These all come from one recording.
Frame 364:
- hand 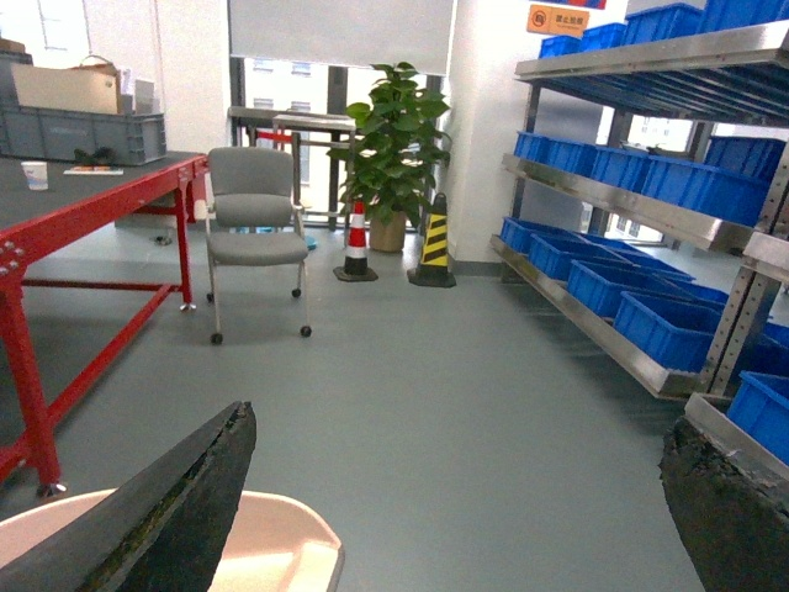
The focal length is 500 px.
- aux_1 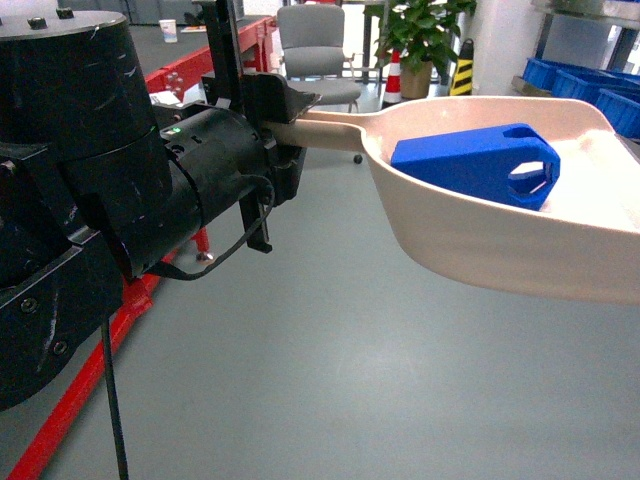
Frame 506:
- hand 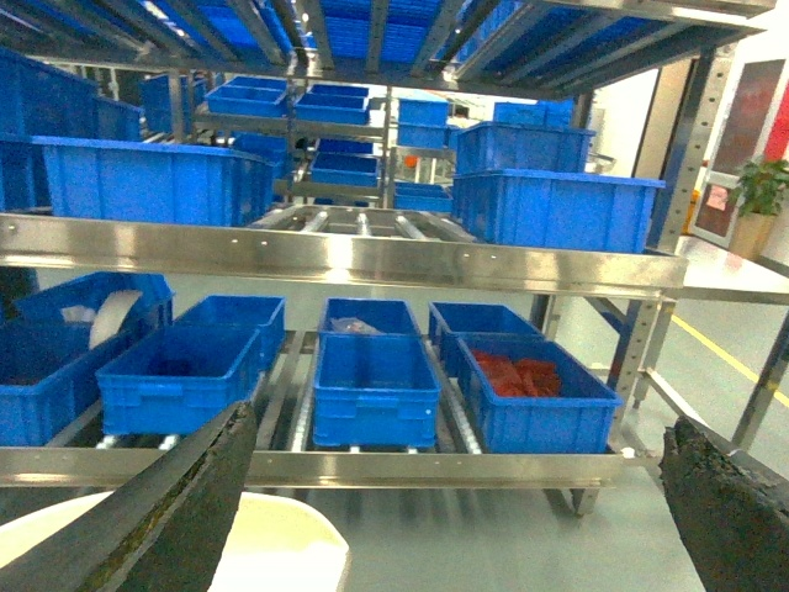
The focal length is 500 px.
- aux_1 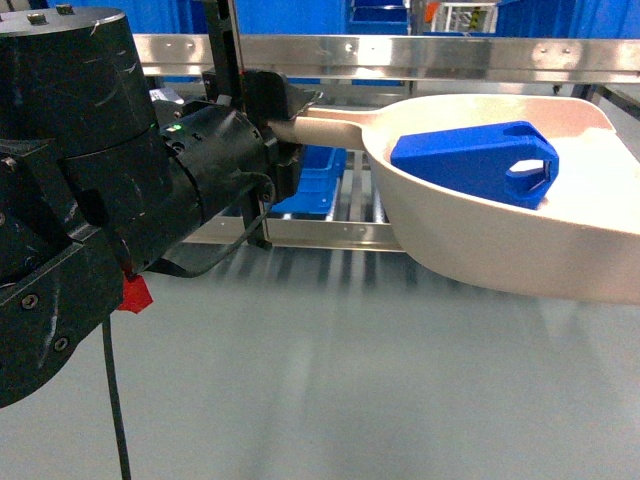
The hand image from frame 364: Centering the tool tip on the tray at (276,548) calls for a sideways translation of 75 mm left.
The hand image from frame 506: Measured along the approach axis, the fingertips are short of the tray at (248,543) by 84 mm.
